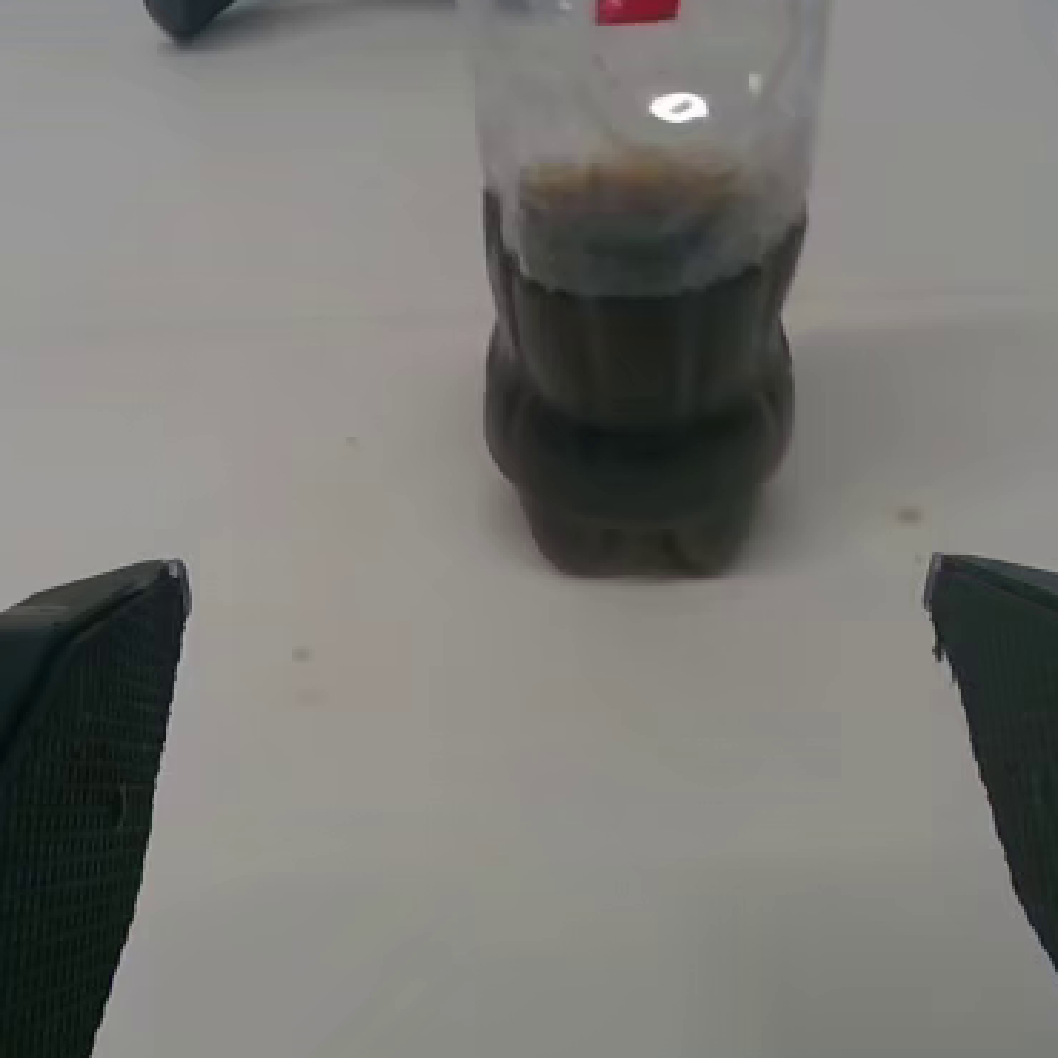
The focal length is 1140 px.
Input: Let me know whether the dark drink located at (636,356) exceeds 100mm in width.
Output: No
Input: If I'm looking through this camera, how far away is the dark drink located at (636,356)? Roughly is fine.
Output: ~19cm
